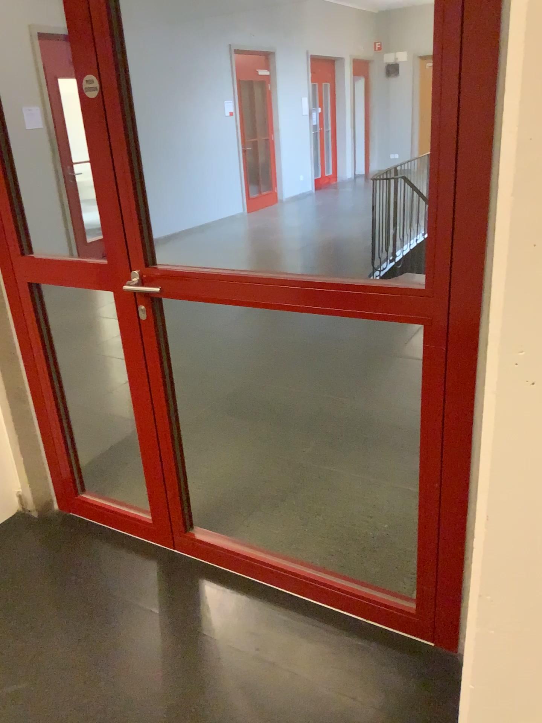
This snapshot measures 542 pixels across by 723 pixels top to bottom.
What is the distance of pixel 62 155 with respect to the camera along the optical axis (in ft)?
8.27

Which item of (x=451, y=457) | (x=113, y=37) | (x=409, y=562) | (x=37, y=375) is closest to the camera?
(x=451, y=457)

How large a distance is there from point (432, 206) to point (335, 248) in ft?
9.30

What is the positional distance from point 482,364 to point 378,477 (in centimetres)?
193

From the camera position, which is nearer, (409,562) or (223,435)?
(409,562)

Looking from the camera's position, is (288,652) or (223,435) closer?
(288,652)

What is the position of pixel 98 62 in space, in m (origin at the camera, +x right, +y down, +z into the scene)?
(-0.47, -0.80, 1.65)

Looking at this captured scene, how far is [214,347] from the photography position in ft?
13.8

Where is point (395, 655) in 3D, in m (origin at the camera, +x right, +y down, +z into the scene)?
(0.37, 0.88, 1.75)

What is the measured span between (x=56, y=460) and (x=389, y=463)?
4.72ft

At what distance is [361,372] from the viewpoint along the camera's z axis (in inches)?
145

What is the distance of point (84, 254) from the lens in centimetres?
262

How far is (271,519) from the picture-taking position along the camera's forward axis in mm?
2426

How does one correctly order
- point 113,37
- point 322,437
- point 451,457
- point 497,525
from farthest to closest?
point 322,437 > point 113,37 > point 451,457 > point 497,525

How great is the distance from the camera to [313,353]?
13.1 ft

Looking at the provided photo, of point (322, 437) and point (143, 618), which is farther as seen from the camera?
point (322, 437)

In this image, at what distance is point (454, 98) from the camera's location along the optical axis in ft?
4.06

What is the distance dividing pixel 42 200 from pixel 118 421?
1.29 meters

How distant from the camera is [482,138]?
1241 mm

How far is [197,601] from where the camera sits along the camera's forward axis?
79.1 inches

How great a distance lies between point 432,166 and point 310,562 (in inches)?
56.8

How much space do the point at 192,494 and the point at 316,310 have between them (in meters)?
1.36

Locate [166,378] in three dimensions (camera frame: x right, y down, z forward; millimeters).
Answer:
(-348, 84, 2023)
